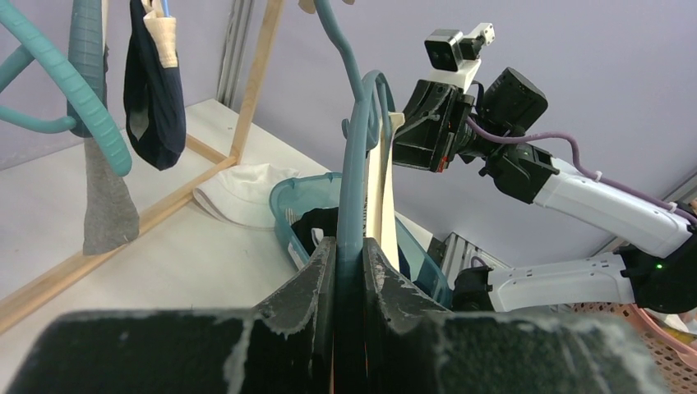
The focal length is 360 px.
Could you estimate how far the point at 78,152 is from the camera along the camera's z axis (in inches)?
25.82

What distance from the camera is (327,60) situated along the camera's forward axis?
853 mm

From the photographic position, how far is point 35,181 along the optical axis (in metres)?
0.58

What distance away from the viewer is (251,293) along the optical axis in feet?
1.93

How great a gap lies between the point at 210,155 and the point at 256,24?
14.12 inches

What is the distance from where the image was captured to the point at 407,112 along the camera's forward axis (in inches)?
16.60

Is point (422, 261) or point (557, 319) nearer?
point (557, 319)

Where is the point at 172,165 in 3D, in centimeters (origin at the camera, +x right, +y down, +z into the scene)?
(-16.4, -3.0, 31.8)

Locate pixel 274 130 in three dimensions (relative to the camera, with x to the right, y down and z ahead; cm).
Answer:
(-22.4, -19.3, 100.4)

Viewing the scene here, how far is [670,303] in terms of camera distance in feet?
1.53

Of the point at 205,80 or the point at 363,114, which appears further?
the point at 205,80

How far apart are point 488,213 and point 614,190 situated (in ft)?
1.40

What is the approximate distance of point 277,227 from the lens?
66.7 cm

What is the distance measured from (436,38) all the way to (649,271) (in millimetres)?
412

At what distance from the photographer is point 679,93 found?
65.2 cm

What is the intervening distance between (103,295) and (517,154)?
0.60 metres

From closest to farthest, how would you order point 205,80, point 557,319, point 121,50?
point 557,319 → point 121,50 → point 205,80

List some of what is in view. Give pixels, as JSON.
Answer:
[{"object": "hanger bar", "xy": [353, 163]}]
